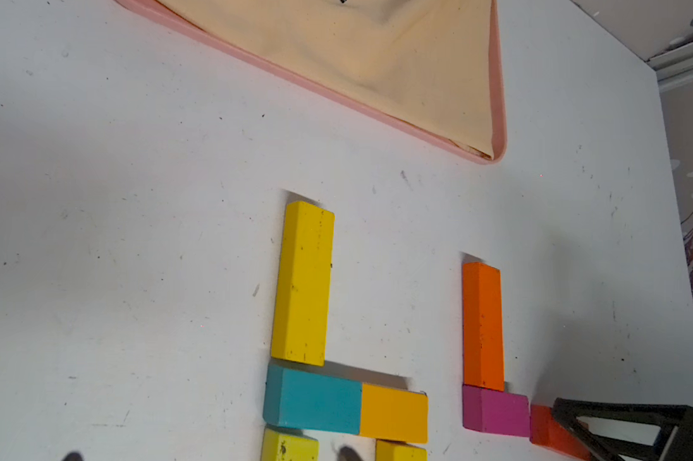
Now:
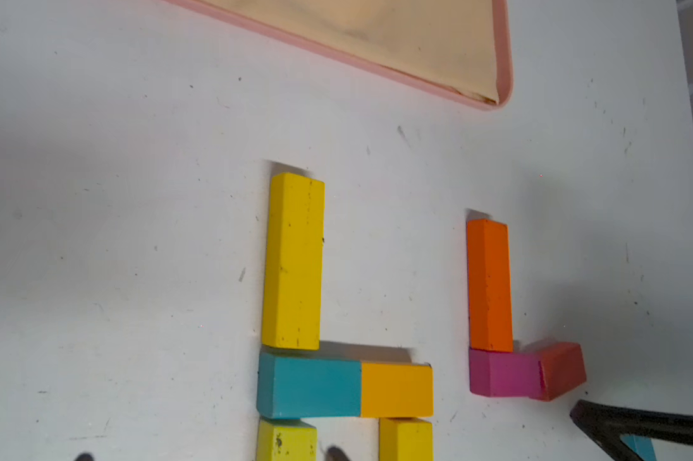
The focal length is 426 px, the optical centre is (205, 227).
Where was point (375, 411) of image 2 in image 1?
[373, 432]
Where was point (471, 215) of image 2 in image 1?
[466, 258]
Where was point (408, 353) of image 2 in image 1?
[405, 381]
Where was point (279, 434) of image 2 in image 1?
[284, 442]
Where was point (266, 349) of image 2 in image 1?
[275, 361]
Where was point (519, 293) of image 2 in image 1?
[511, 337]
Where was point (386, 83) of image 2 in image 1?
[392, 132]
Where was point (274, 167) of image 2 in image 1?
[289, 196]
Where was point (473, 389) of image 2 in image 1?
[465, 424]
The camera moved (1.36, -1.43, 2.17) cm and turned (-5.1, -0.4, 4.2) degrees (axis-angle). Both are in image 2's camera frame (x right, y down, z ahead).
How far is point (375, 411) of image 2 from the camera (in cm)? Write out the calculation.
Match in image 1: (373, 432)
Lens distortion: small, but non-square pixels can throw off triangulation
Depth by eye ≈ 24.5 cm
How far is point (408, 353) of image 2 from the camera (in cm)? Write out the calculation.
Match in image 1: (405, 381)
Lens distortion: small, but non-square pixels can throw off triangulation
Depth by eye ≈ 28.2 cm
